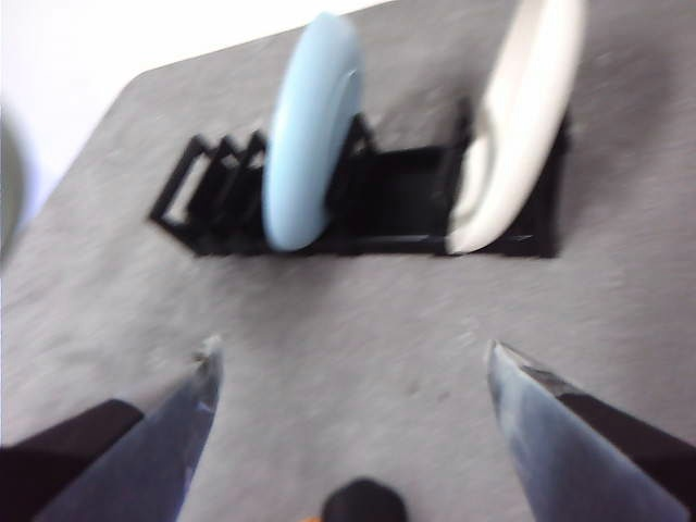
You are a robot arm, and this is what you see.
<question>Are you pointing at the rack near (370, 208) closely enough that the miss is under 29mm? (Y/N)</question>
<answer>N</answer>
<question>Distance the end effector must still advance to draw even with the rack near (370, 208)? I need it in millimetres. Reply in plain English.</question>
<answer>Along the tool axis, the rack near (370, 208) sits beyond the tool tip by 348mm.</answer>
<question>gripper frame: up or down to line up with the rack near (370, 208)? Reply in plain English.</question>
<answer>In gripper coordinates, pointing straight at the rack near (370, 208) requires the gripper to move down.</answer>
